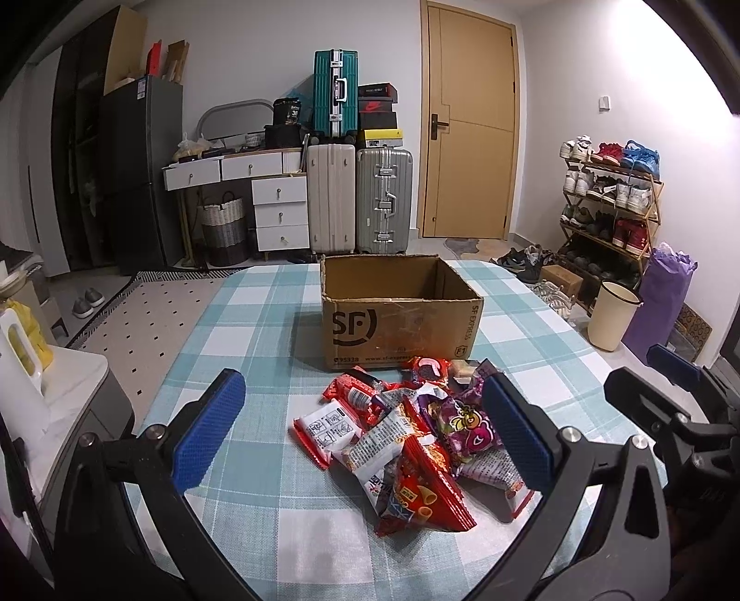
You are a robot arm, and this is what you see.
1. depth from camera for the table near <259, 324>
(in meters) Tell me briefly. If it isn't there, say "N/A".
The distance from the camera to the table near <259, 324> is 0.57 metres.
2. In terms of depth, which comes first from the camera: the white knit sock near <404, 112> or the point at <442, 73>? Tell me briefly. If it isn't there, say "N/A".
N/A
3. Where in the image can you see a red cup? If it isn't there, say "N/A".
N/A
